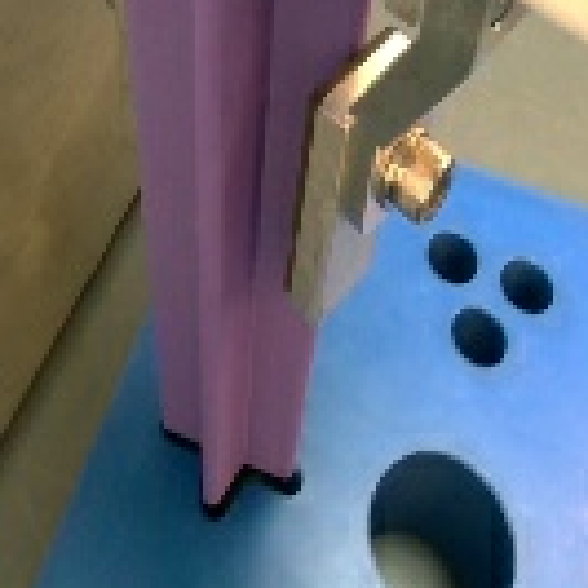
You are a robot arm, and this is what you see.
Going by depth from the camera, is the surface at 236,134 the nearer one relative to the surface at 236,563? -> Yes.
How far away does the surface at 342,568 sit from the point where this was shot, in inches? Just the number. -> 8.0
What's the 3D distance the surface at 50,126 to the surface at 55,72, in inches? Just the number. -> 0.7
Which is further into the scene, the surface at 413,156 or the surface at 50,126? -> surface at 50,126
